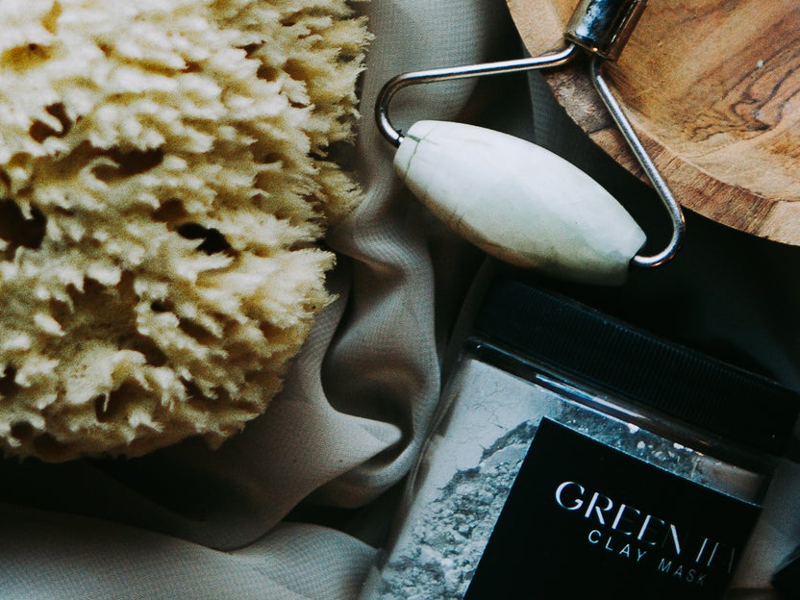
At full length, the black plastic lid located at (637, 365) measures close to 5.3 centimeters.
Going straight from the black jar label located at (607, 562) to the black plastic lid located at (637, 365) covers 3.1 centimeters.
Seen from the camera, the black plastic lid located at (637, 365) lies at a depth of 31.3 centimeters.
